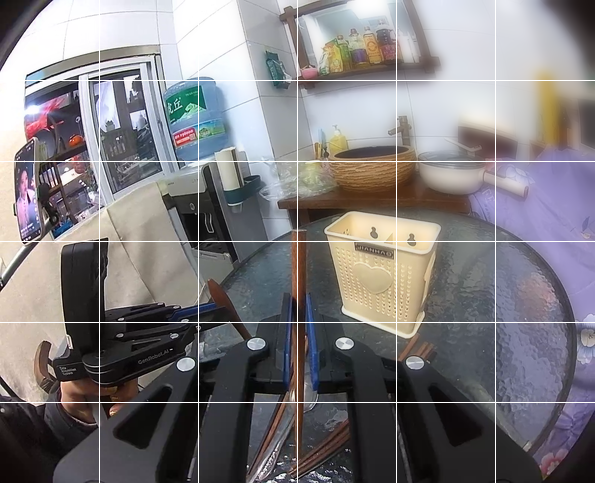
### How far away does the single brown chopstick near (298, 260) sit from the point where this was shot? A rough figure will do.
5 in

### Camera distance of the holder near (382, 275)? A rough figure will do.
11 in

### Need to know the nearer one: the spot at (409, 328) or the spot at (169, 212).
the spot at (409, 328)

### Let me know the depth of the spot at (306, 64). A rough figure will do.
39 in

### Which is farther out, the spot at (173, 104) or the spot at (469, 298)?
the spot at (173, 104)

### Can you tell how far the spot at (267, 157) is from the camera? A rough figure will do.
39 in

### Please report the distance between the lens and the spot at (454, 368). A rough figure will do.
8 in

